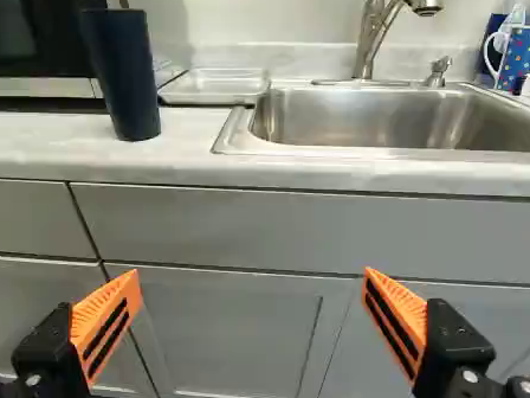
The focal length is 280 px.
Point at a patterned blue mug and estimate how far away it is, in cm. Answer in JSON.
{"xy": [528, 42], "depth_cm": 63.1}
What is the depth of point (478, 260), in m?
0.443
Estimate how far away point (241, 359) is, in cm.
65.4
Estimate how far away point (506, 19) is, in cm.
68.1
